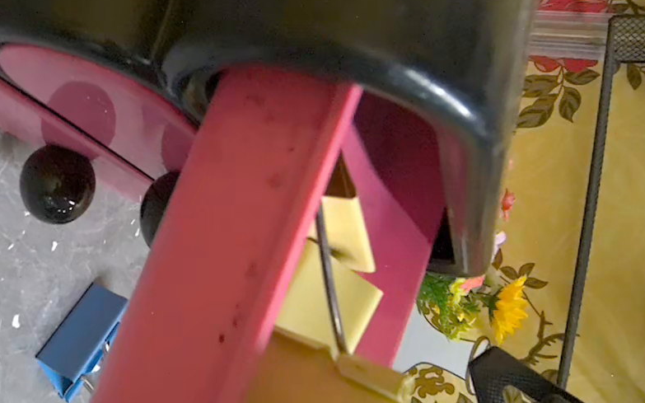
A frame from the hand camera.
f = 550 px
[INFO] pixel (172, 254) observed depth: 9.4 centimetres
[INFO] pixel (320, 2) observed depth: 9.1 centimetres
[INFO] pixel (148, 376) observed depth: 8.9 centimetres
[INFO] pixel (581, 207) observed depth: 80.8 centimetres
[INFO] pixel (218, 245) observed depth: 9.4 centimetres
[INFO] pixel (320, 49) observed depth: 9.0 centimetres
